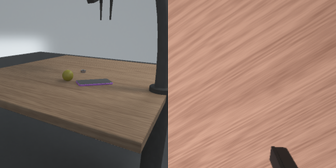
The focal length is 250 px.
| the spot at (236, 69)–the spot at (252, 79) distance (cm) | 3 |
| the spot at (252, 79) depth estimate (cm) | 39 |
| closer to camera (the spot at (325, 89) vs the spot at (248, 6)) | spot at (248, 6) |
| estimated depth of the spot at (206, 104) (cm) | 39 |
